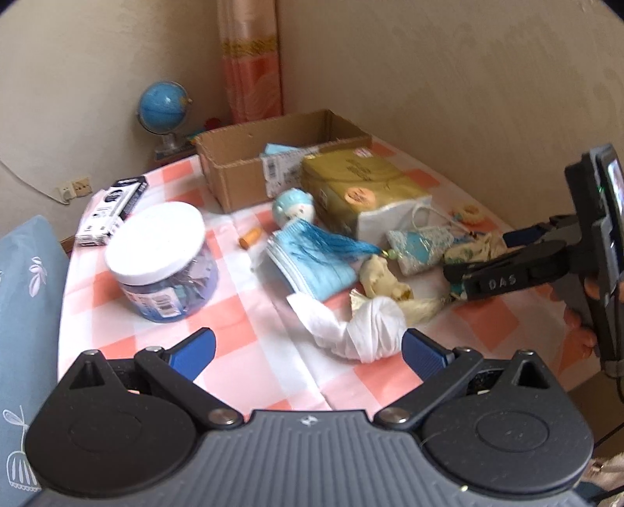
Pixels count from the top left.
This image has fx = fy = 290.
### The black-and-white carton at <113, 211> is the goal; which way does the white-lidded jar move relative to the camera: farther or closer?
farther

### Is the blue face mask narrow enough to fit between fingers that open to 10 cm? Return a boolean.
True

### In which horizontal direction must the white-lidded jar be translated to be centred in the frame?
right

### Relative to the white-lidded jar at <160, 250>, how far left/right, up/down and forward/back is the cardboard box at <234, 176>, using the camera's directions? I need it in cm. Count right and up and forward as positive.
[+3.4, +9.2, +10.8]

